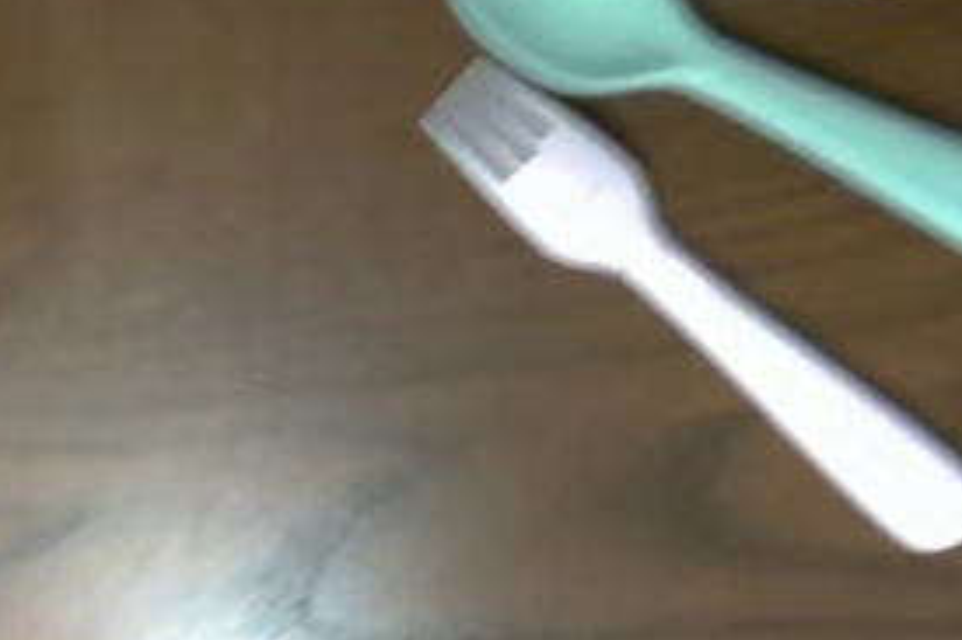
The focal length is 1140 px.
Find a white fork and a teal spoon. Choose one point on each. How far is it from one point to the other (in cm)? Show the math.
White fork: pixel (536, 159), depth: about 25.0 cm
Teal spoon: pixel (568, 1), depth: about 24.1 cm
Offset across the image: about 3.3 cm
Depth offset = 25.0 - 24.1 = 0.9 cm
Distance = sqrt(offset across the image^2 + depth offset^2) = sqrt(3.3^2 + 0.9^2) = 3.4 cm
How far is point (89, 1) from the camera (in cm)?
25.1
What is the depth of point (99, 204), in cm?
25.9
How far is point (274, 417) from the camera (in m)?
0.267
